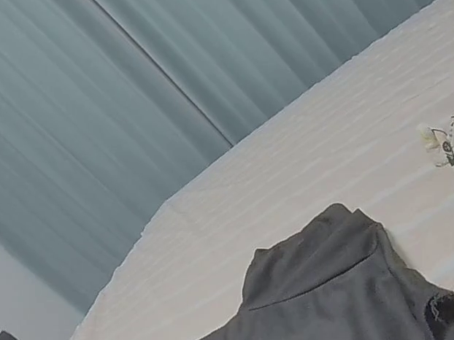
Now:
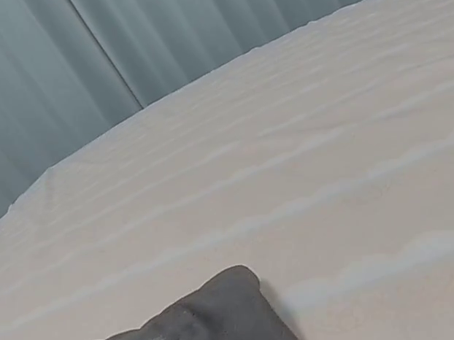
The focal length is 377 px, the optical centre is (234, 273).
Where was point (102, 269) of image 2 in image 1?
[262, 232]
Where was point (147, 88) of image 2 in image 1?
[233, 127]
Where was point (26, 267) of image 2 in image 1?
[199, 251]
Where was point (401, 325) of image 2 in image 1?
[392, 206]
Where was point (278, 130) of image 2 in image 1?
[342, 148]
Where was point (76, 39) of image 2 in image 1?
[168, 96]
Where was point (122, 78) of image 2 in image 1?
[210, 121]
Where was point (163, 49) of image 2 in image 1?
[240, 94]
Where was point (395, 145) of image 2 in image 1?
[397, 146]
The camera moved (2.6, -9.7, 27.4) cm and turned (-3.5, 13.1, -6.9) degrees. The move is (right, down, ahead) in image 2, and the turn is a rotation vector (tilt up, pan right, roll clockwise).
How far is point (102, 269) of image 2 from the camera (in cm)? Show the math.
In image 1: (262, 232)
Lens distortion: small
With the camera's turn undone = (262, 232) rotated by (3.5, -13.1, 6.9) degrees = (182, 207)
Disparity in x = 182 − 102 = 80 px
Pixels from centre = 182 − 234 = -52 px
Depth = (focal length × move right − pixels from centre × move ahead) ÷ disparity = (377 × 2.6 − (-52) × 27.4) ÷ 80 = (980.2 − (-1424.8)) ÷ 80 = 2405 ÷ 80 = 30.1 cm
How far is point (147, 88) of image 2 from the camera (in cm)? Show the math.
In image 1: (233, 127)
Lens distortion: too large to triangulate
Depth by eye ≈ 126.5 cm
